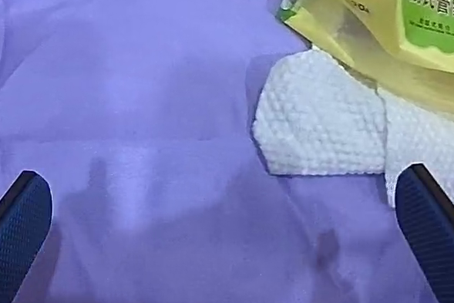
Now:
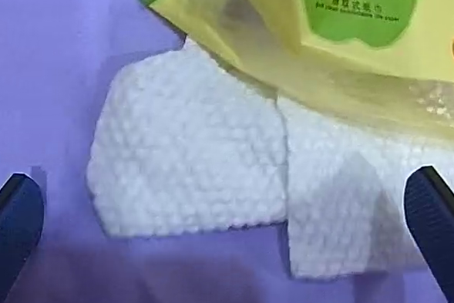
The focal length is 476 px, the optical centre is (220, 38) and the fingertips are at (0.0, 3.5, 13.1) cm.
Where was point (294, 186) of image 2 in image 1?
[390, 146]
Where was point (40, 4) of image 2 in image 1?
[204, 14]
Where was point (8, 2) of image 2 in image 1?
[179, 11]
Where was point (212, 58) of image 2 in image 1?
[333, 58]
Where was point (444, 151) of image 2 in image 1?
out of view
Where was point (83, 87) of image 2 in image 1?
[240, 74]
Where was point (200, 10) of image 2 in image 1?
[324, 25]
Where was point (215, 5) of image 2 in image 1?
[335, 22]
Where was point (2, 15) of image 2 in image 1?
[176, 20]
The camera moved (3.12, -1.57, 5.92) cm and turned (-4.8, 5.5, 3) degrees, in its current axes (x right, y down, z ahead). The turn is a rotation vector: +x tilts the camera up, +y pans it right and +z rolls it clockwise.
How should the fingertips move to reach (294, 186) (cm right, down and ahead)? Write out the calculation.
Same point in image 1: (390, 146)
Lens distortion: large, but it has little effect on this depth
Corrected for the turn = (390, 146) rotated by (4.8, -5.5, -3) degrees = (342, 95)
Parallax in y = 95 − 186 = -91 px
Pixels from centre = 95 − 38 = 57 px
Depth = (focal length × move down − pixels from centre × move ahead) / parallax = (476 × (-1.57) − 57 × 5.92) / (-91) = (-747.32 − 337.44) / (-91) = -1084.76 / (-91) = 11.9 cm
Right of the camera ≈ 2.0 cm
Down from the camera ≈ 3.9 cm
Offset = (right, down, depth) − fingertips = (2.0, 3.9, 11.9) − (0.0, 3.5, 13.1) = (2.0, 0.4, -1.2) cm
Would closing now pinch that exact spot? yes
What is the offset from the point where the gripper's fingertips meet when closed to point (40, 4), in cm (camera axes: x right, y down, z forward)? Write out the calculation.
Same point in image 1: (204, 14)
Lens distortion: too large to triangulate
Depth by eye ≈ 14.9 cm
Right of the camera ≈ -5.9 cm
Down from the camera ≈ -1.1 cm
Offset = (right, down, depth) − fingertips = (-5.9, -1.1, 14.9) − (0.0, 3.5, 13.1) = (-5.9, -4.6, 1.8) cm
Would closing now pinch that exact spot? no
